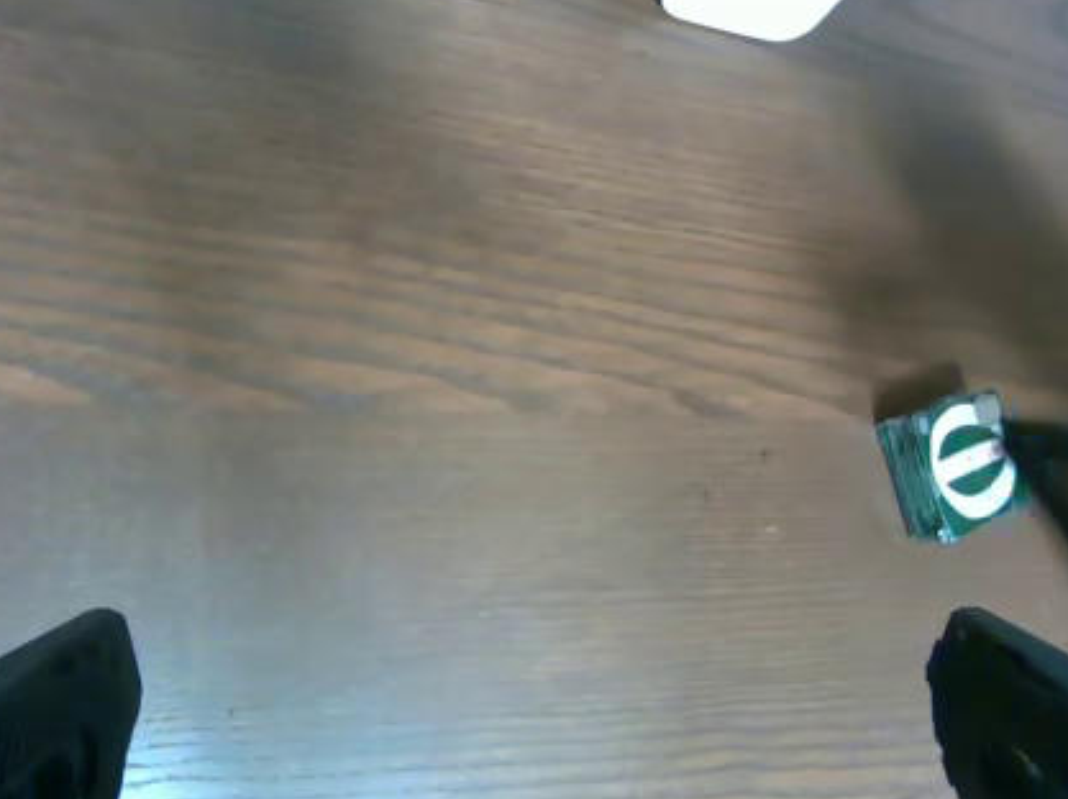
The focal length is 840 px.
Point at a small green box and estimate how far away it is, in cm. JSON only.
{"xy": [956, 477], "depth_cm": 40.3}
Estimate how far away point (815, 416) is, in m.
0.410
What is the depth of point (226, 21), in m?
0.341
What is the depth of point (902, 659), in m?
0.405
